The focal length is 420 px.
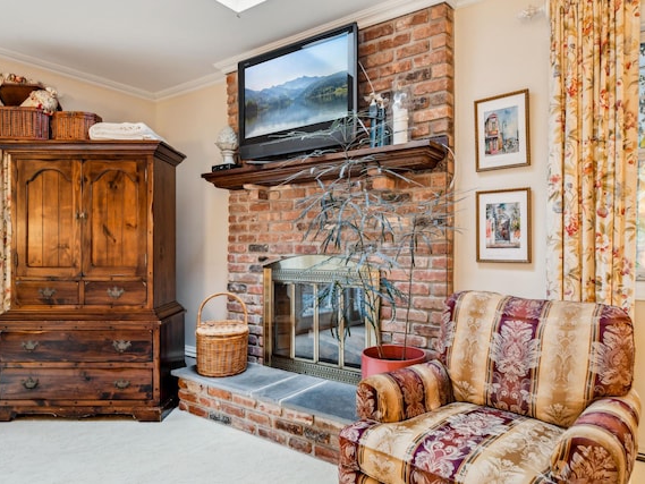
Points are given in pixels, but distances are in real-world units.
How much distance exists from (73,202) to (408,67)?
2.31m

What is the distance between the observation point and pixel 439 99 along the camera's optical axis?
91.7 inches

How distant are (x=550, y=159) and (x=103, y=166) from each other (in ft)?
8.78

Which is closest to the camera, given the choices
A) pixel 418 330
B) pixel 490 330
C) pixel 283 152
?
pixel 490 330

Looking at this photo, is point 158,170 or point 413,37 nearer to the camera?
point 413,37

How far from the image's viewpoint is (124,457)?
7.35 feet

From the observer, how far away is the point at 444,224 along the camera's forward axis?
7.57ft

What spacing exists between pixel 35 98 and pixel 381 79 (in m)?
2.27

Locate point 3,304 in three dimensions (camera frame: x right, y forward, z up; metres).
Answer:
(-2.24, 3.04, -0.44)

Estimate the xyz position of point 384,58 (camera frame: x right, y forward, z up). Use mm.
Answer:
(375, 2527, 1099)

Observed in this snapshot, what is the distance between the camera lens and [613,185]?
182 centimetres

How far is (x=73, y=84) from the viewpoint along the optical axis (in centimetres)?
347

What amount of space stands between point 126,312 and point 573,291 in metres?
2.61

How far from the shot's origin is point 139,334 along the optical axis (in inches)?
109

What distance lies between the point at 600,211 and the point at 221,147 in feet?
8.04

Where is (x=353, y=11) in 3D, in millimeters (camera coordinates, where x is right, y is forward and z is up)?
(186, 2543, 1384)

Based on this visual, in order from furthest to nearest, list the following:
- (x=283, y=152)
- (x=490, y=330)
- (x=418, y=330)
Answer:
(x=283, y=152) > (x=418, y=330) > (x=490, y=330)

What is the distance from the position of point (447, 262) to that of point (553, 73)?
105 centimetres

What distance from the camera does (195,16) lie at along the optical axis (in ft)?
8.46

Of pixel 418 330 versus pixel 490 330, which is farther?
pixel 418 330

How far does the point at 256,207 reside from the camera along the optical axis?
3.14m

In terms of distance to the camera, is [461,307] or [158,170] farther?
[158,170]

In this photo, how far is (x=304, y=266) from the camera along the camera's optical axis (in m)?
2.89
